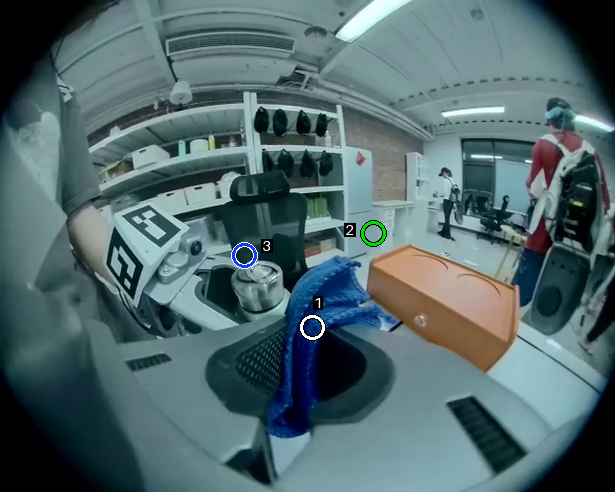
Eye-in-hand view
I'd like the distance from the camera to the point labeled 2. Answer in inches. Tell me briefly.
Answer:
That's 95.7 in.
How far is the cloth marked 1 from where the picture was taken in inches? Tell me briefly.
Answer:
I'd say 3.0 in.
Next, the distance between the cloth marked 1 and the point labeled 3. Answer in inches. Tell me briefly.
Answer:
About 34.3 in.
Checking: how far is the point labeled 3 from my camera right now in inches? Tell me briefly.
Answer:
Roughly 33.7 in.
